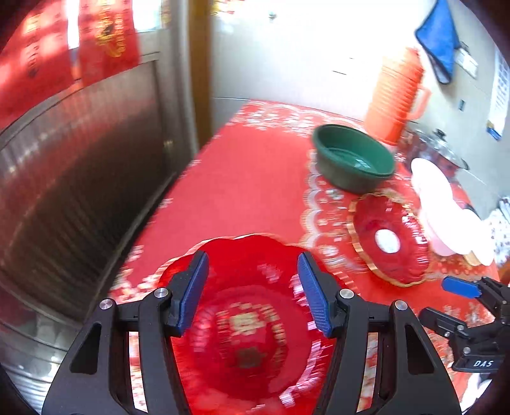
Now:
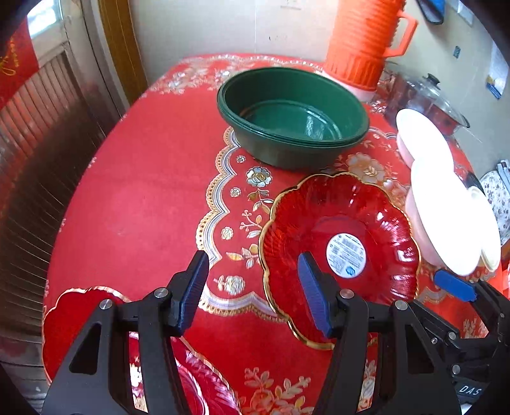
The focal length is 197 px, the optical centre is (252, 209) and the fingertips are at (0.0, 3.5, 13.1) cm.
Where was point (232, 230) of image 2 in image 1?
[324, 220]
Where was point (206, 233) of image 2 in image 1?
[308, 220]
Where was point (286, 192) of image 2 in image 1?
[356, 200]
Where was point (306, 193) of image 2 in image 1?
[365, 204]
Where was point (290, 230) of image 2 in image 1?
[358, 222]
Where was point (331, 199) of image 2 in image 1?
[377, 209]
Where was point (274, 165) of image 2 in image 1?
[343, 187]
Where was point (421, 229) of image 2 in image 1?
[431, 232]
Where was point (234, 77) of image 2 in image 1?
[319, 127]
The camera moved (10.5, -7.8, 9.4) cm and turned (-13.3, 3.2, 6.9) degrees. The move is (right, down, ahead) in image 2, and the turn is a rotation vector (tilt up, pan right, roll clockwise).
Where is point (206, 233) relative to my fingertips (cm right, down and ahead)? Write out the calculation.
Match in image 1: (308, 220)
Lens distortion: small
Corrected for the turn = (308, 220) rotated by (13.3, -3.2, -6.9) degrees = (295, 168)
Disparity in x = 295 - 206 = 89 px
Pixels from centre = 295 - 252 = 43 px
Depth = (focal length * move right - pixels from centre * move ahead) / disparity = (197 * 10.5 - 43 * 9.4) / 89 = (2068.5 - 404.2) / 89 = 1664.3 / 89 = 18.7 cm
Right of the camera ~ -4.5 cm
Down from the camera ~ 2.4 cm
Offset = (right, down, depth) - fingertips = (-4.5, 2.4, 18.7) - (0.0, 3.5, 13.1) = (-4.5, -1.1, 5.6) cm
Is that point where the fingertips would close? no
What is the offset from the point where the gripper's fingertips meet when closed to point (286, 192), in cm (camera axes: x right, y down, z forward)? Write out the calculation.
Match in image 1: (356, 200)
Lens distortion: too large to triangulate
Estimated depth ~ 16.4 cm
Right of the camera = (x - centre x) * depth / focal length = (286 - 252) * 16.4 / 197 = 2.8 cm
Down from the camera = (y - centre y) * depth / focal length = (192 - 209) * 16.4 / 197 = -1.4 cm
Offset = (right, down, depth) - fingertips = (2.8, -1.4, 16.4) - (0.0, 3.5, 13.1) = (2.8, -4.9, 3.3) cm
Is that point where the fingertips would close? no
